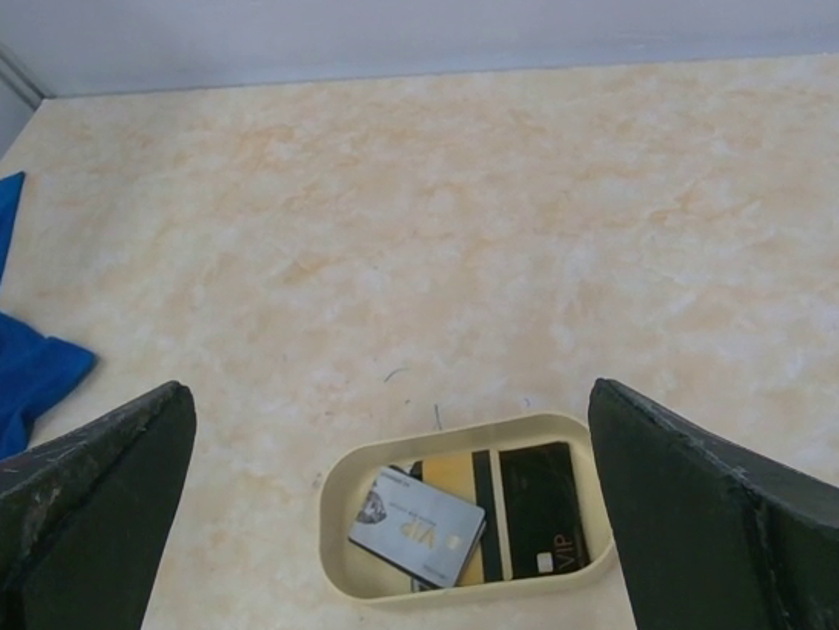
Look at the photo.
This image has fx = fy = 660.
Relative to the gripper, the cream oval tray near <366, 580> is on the left.
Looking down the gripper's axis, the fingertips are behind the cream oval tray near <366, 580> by 6.3 cm.
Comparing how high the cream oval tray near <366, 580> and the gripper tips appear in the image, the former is lower.
